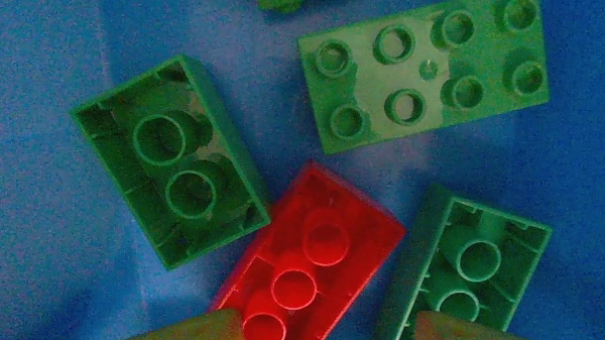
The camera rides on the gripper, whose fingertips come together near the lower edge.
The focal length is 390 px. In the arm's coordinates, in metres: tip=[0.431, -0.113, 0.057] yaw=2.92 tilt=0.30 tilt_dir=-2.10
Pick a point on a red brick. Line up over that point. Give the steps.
Red brick: pixel (309, 273)
Spot straight below the gripper: (322, 298)
Offset right in the image ≈ -0.004 m
Offset up in the image ≈ 0.009 m
Image right, in the arm's axes = (cos(yaw), sin(yaw)) = (cos(2.92), sin(2.92)) = (-0.976, 0.220)
Image up, in the arm's axes = (-sin(yaw), cos(yaw)) = (-0.220, -0.976)
Move = offset right × image right + offset up × image up = -0.004 × (-0.976, 0.220) + 0.009 × (-0.220, -0.976) = (0.002, -0.010) m
Goal = tip + move = (0.431, -0.113) + (0.002, -0.010) = (0.433, -0.123) m
Length of the move = √(0.002² + (-0.010)²) = 0.010 m
Lined up to begin with (within 0.02 m)? 0.010 < 0.02, so yes
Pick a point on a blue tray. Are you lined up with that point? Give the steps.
Blue tray: pixel (594, 208)
Spot straight below the gripper: (322, 298)
Offset right in the image ≈ 0.069 m
Offset up in the image ≈ 0.027 m
Image right, in the arm's axes = (cos(yaw), sin(yaw)) = (cos(2.92), sin(2.92)) = (-0.976, 0.220)
Image up, in the arm's axes = (-sin(yaw), cos(yaw)) = (-0.220, -0.976)
Move = offset right × image right + offset up × image up = 0.069 × (-0.976, 0.220) + 0.027 × (-0.220, -0.976) = (-0.073, -0.011) m
Goal = tip + move = (0.431, -0.113) + (-0.073, -0.011) = (0.358, -0.124) m
Length of the move = √((-0.073)² + (-0.011)²) = 0.074 m
Lined up (within 0.02 m)? 0.074 ≥ 0.02, so no
